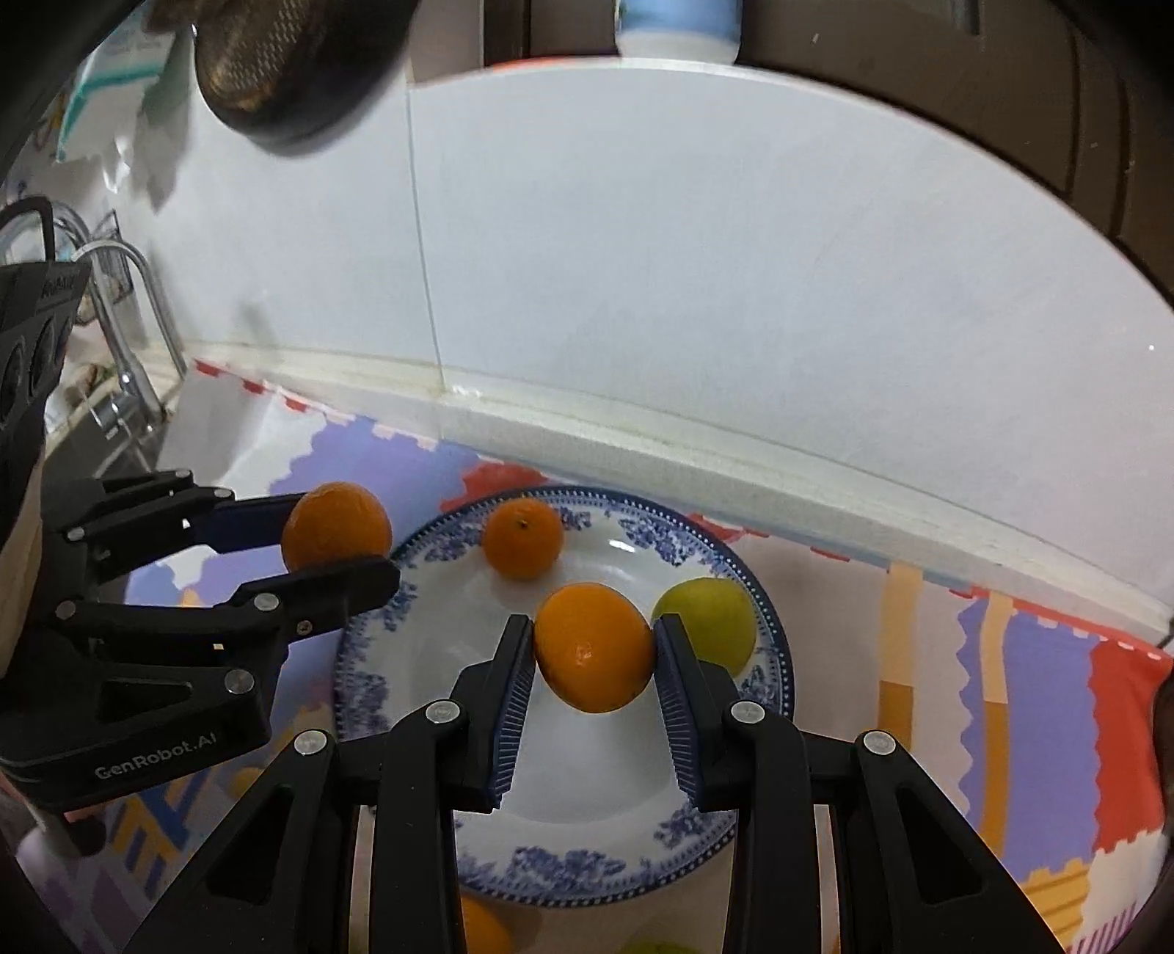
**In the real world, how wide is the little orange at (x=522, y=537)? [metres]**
0.040 m.

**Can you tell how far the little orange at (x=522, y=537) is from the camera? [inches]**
8.5 in.

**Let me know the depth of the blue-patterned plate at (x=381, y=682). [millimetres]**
185 mm.

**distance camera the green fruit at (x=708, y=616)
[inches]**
6.9 in.

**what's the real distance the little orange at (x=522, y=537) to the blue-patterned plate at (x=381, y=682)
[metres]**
0.100 m.

